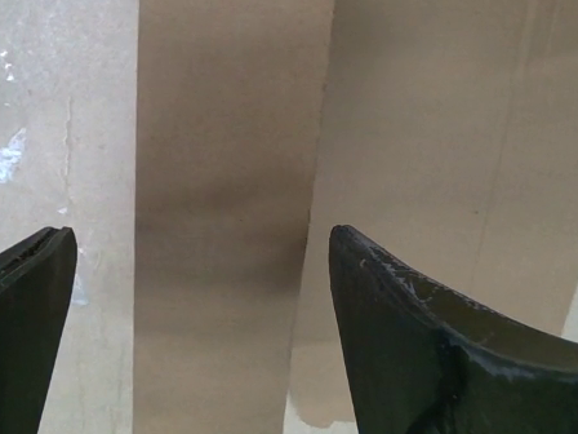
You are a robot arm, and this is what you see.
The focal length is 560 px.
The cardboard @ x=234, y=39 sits 5.3cm from the gripper's fingertips.
